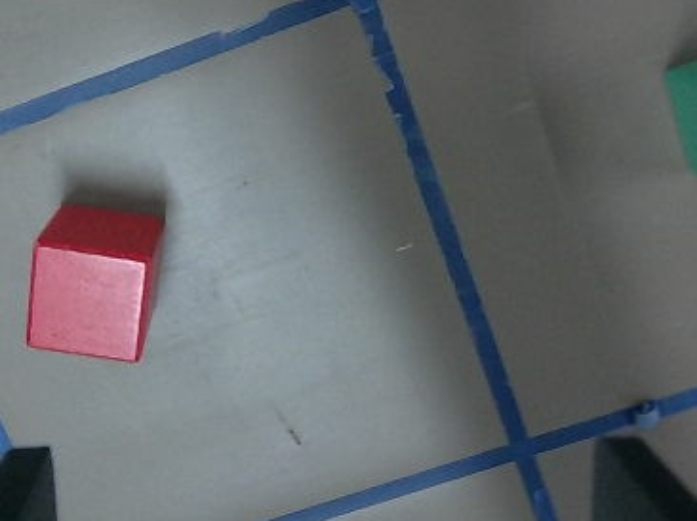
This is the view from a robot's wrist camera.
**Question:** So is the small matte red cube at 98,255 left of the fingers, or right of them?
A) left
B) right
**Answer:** A

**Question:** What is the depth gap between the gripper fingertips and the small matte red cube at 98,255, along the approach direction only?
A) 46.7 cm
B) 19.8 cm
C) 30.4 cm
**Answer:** B

